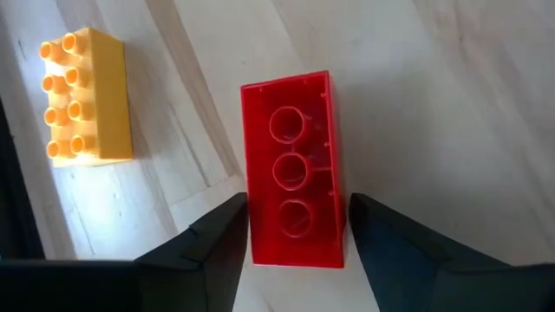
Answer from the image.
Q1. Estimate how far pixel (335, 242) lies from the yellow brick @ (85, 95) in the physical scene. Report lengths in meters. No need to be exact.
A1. ~0.13 m

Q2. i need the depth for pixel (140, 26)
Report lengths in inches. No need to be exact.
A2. ~6 in

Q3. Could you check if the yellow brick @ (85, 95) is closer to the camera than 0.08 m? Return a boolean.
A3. False

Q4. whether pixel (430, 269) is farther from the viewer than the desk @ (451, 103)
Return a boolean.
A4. False

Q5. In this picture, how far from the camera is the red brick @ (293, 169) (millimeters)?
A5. ~91 mm

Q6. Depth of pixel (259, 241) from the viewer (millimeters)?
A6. ~94 mm

